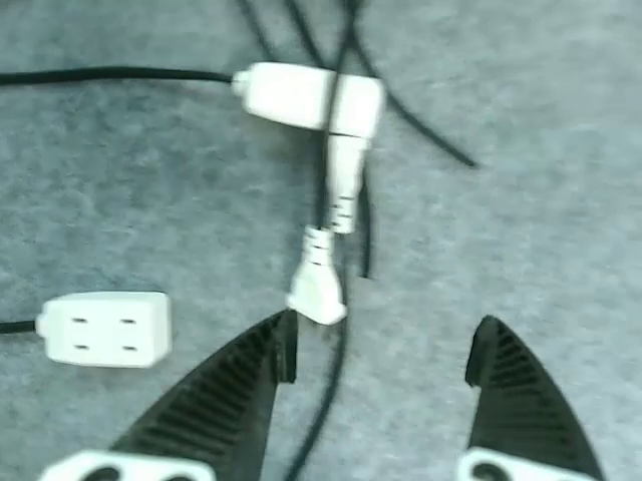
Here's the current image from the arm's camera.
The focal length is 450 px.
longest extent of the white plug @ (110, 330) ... 2 inches
